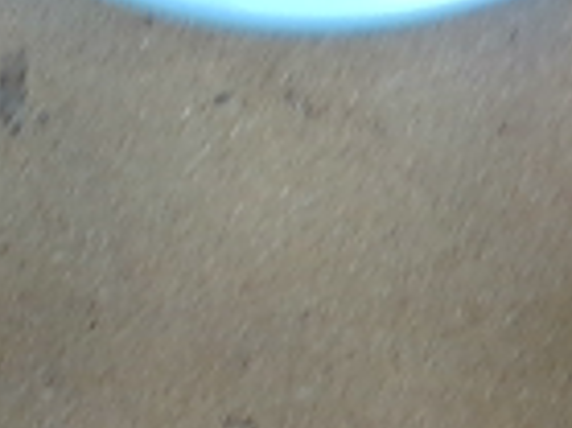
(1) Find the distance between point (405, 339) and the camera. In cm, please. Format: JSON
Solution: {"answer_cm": 56}
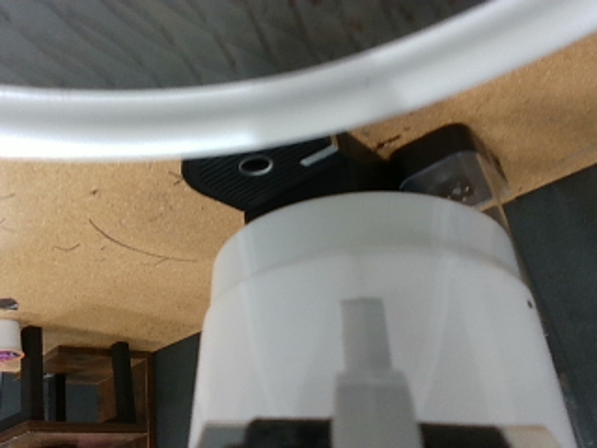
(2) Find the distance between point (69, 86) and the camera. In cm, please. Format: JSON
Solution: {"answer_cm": 14}
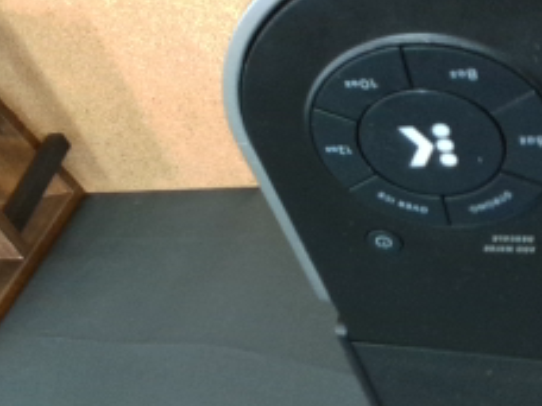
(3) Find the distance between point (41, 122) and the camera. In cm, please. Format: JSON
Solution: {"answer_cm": 78}
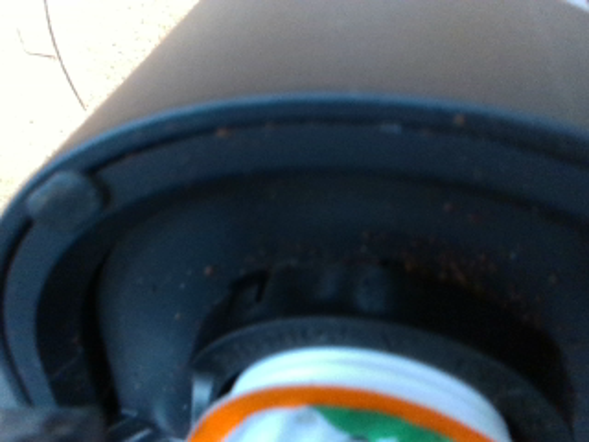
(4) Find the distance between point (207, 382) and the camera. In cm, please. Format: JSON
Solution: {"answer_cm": 8}
